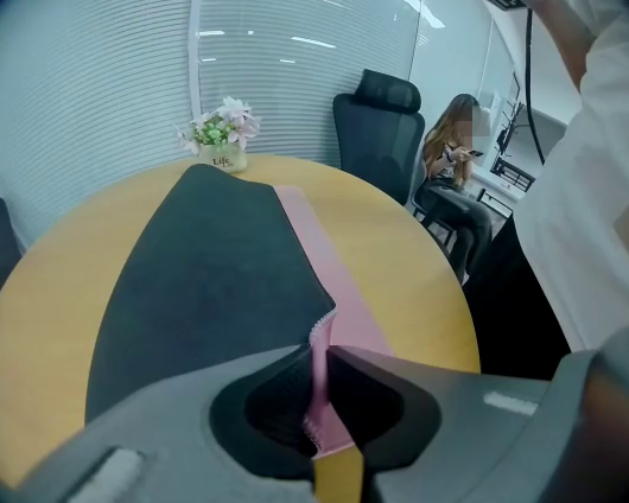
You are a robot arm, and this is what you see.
1. If you measured from the camera, would the spot at pixel (x=414, y=189) or the seated person at (x=451, y=156) be closer?
the seated person at (x=451, y=156)
2. What's the as-the-crow-flies distance from the spot at pixel (x=457, y=132) to the seated person at (x=451, y=156)? Roughly is fine. Say it as you would aloud.
one hundred forty-five millimetres
3. Under 90 millimetres from the camera, the spot at pixel (x=359, y=314)? True or false?
false
4. Estimate the distance between the camera and the spot at pixel (x=359, y=211). Roughly is fine. Say it as you would aloud.
two hundred ninety-nine millimetres
5. What is the Euclidean distance between the spot at pixel (x=359, y=211) and the spot at pixel (x=172, y=123)? Roughly is fine. Say it as you would aloud.
seven hundred forty-eight millimetres
6. Estimate the distance between the camera and the spot at pixel (x=369, y=274). Roughly is fine. Say it as you would aloud.
one hundred eighty-eight millimetres
7. Who's closer to the camera, the spot at pixel (x=172, y=123) or the spot at pixel (x=457, y=132)?
the spot at pixel (x=172, y=123)
